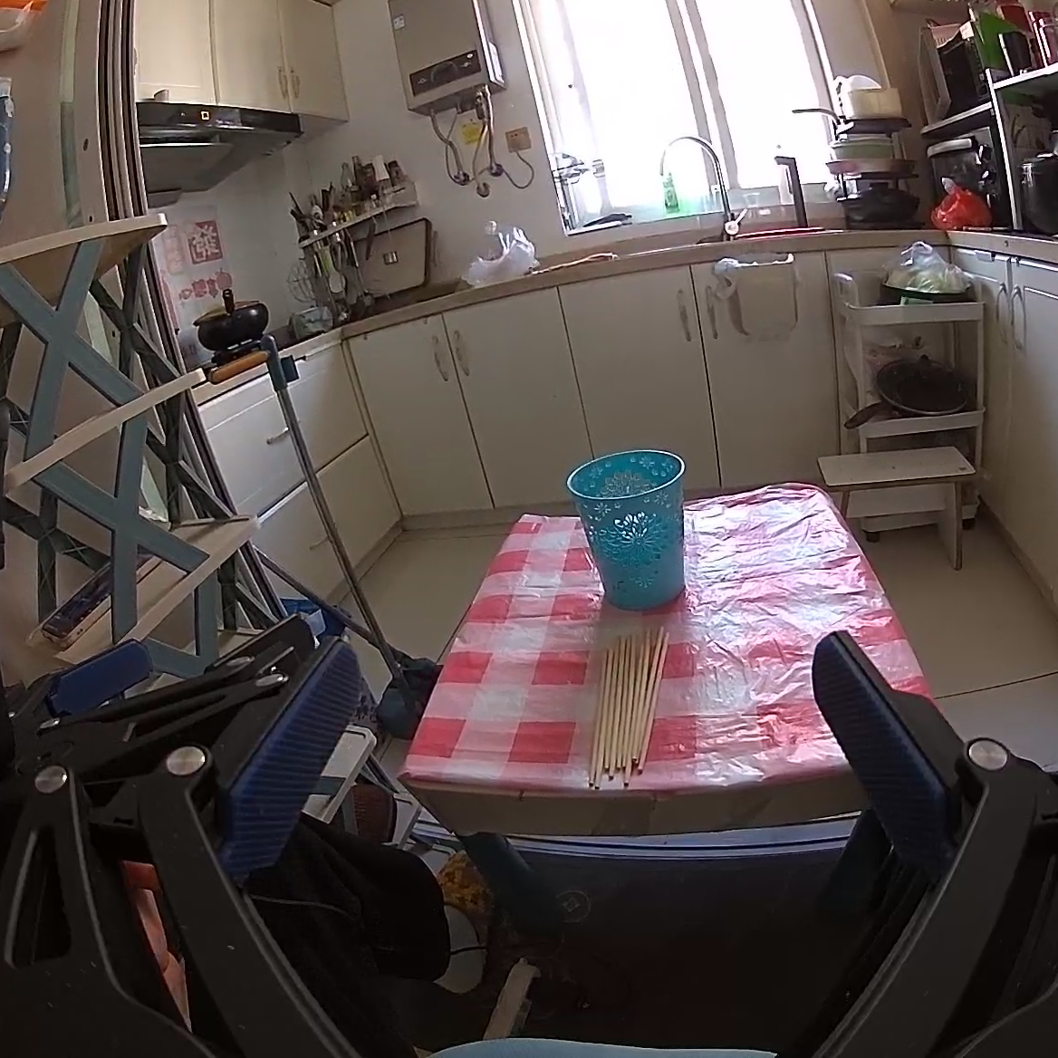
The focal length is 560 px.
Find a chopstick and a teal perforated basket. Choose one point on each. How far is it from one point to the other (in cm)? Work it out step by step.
Chopstick: at (629, 675), depth ~ 55.3 cm
Teal perforated basket: at (639, 569), depth ~ 62.4 cm
Gap in the image plane ~ 10.3 cm
Depth gap = 62.4 - 55.3 = 7.1 cm
Straight-line distance = sqrt(gap in the image plane**2 + depth gap**2) = sqrt(10.3**2 + 7.1**2) = 12.5 cm
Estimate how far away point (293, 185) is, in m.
1.866
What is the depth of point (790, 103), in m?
1.590
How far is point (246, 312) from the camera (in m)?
1.472
